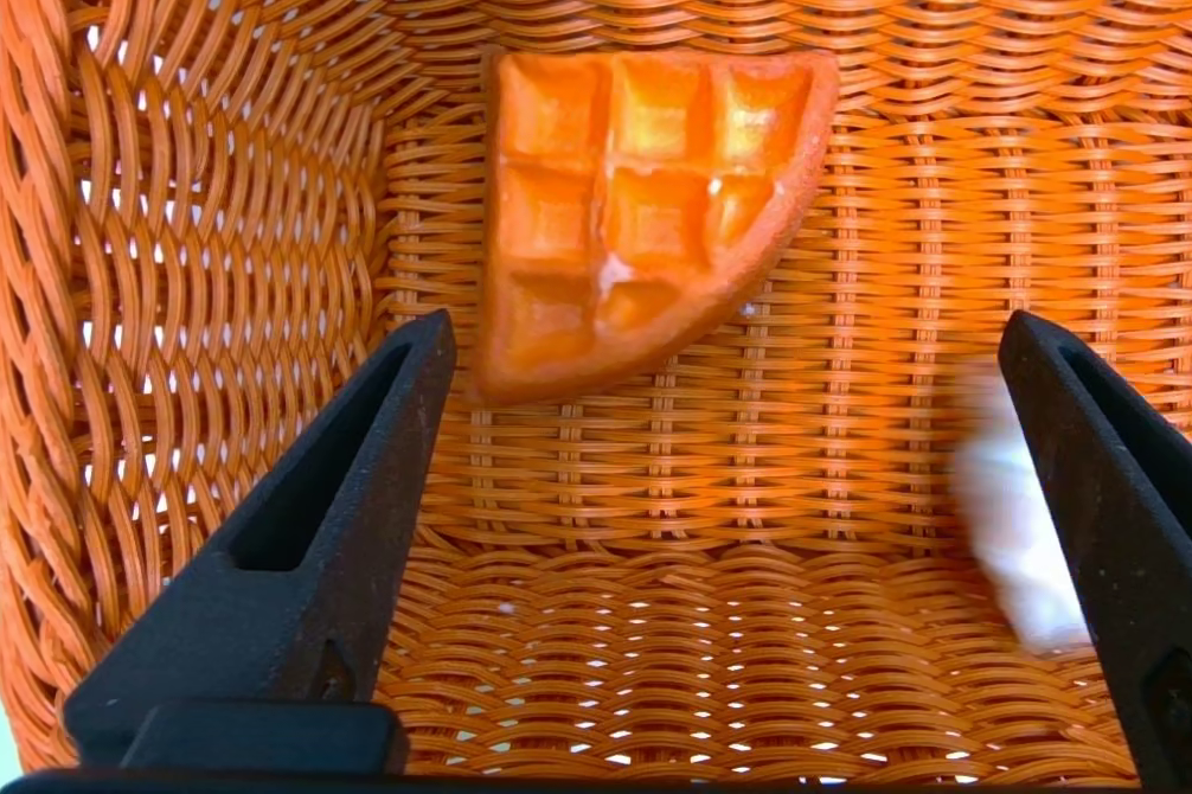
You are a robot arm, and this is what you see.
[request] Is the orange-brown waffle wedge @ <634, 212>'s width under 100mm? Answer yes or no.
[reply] yes
